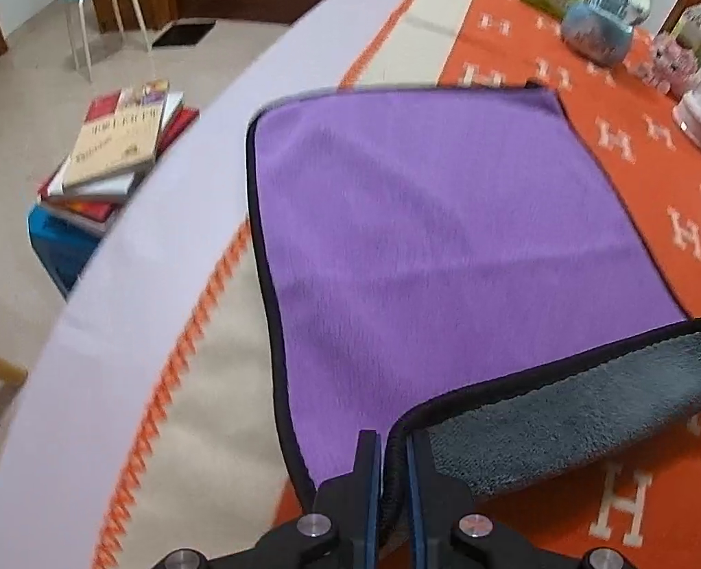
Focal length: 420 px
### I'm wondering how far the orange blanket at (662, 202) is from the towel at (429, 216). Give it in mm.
256 millimeters

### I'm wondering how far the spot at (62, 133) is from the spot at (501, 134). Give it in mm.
1786 millimeters

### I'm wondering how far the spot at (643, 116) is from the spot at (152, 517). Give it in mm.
611 millimeters

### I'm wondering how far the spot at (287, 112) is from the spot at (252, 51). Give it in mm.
1719 millimeters

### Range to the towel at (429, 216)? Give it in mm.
265 millimeters

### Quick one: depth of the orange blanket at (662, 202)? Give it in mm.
322 millimeters

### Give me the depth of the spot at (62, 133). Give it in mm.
1388 millimeters

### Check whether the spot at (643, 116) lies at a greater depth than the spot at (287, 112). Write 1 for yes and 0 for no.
1

